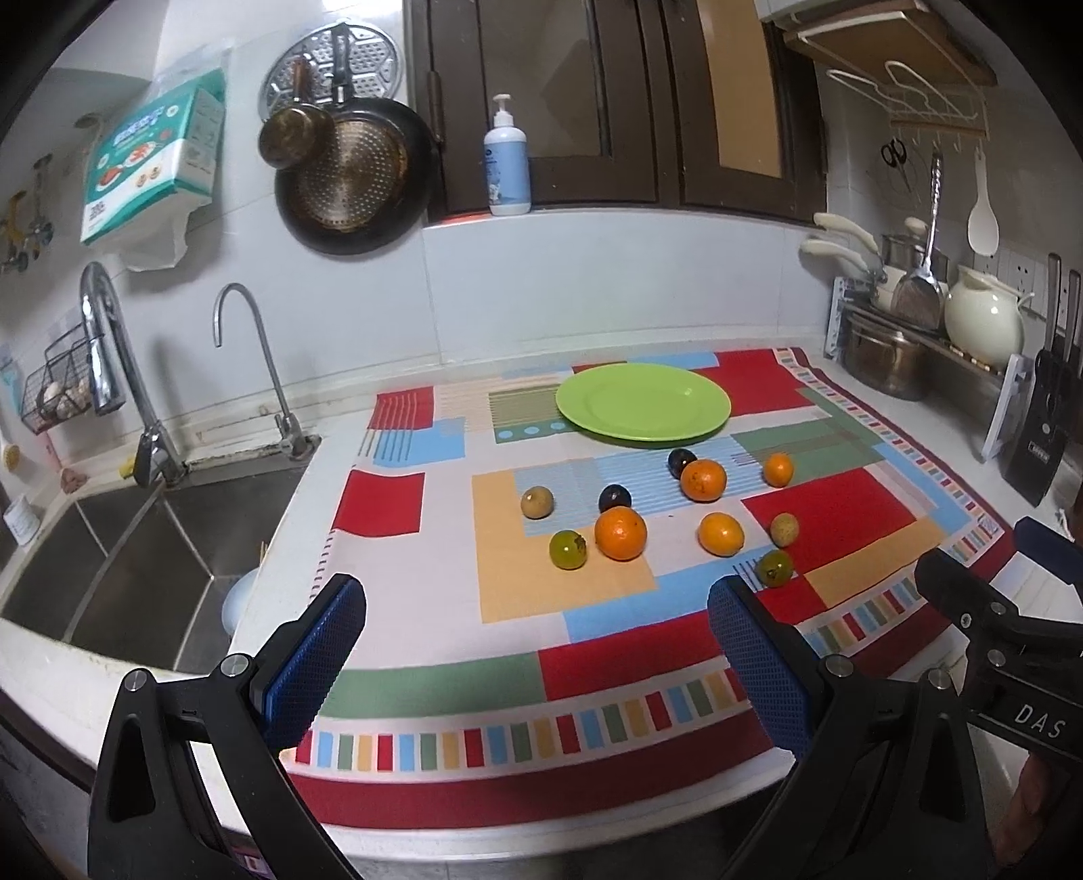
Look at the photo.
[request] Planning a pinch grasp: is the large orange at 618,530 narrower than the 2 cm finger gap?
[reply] no
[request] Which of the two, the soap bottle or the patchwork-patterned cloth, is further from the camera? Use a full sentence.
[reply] In terms of distance to the camera, between the soap bottle and the patchwork-patterned cloth the larger belongs to the soap bottle.
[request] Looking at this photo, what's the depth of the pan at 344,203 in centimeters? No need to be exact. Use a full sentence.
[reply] Looking through the camera, the pan at 344,203 is about 40 cm away.
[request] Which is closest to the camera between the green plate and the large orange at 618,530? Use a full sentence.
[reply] Between the green plate and the large orange at 618,530, the lens is nearest to the large orange.
